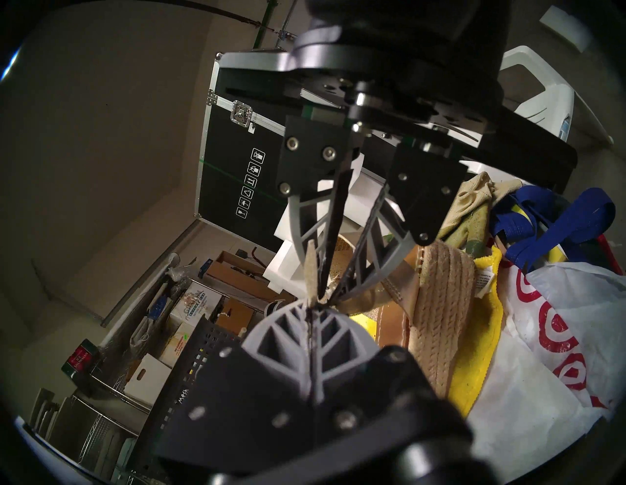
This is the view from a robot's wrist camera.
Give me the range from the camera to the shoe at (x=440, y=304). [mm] 177 millimetres
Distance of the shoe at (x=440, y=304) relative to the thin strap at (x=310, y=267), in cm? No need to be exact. 12 centimetres
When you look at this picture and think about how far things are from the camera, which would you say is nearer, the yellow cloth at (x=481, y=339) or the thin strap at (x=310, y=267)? the thin strap
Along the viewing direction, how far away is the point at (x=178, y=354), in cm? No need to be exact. 183 centimetres
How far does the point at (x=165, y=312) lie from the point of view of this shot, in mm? 2046 millimetres
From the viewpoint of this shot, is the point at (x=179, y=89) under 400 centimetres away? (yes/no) yes
